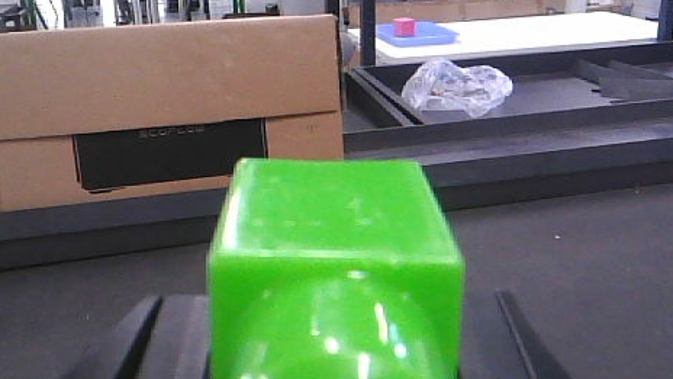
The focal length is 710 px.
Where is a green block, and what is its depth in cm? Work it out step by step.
Location: (335, 257)
Edges: (211, 337), (459, 337)
Apparent size = 459 - 211 = 248 px
Real size ≈ 3.1 cm
Distance = focal length * real size / apparent size = 710 * 3.1 / 248 = 8.9 cm
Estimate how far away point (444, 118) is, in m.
1.657
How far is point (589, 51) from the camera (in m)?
2.052
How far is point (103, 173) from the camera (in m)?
0.890
